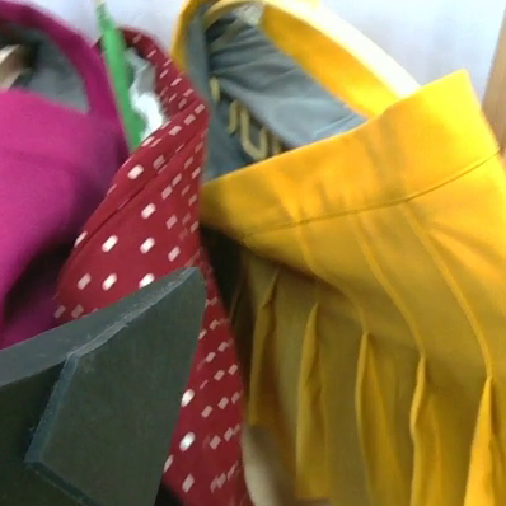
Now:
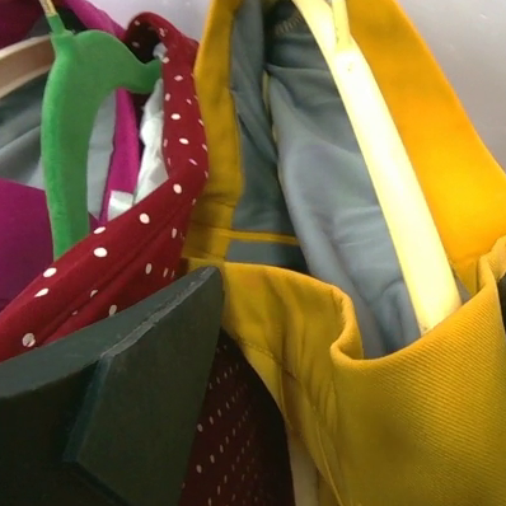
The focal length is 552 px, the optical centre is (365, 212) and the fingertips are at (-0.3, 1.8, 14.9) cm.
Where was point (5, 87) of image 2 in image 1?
[8, 77]
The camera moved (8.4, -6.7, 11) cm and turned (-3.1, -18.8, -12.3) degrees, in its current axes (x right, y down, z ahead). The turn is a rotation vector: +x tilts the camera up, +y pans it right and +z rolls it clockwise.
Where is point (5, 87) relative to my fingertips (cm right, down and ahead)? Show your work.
Same point in image 1: (8, 77)
Lens distortion: small
Corrected for the turn = (8, 77) rotated by (3.1, 18.8, 12.3) degrees = (256, 17)
Parallax in x = 256 − 5 = 251 px
Pixels from centre = 256 − 365 = -109 px
Depth = (focal length × move right − pixels from centre × move ahead) / parallax = (552 × 8.4 − (-109) × 11) / 251 = (4636.8 − (-1199)) / 251 = 5835.8 / 251 = 23.3 cm
Right of the camera ≈ -15.4 cm
Down from the camera ≈ -5.4 cm
Offset = (right, down, depth) − fingertips = (-15.4, -5.4, 23.3) − (-0.3, 1.8, 14.9) = (-15.1, -7.2, 8.4) cm
Between the fingers? no
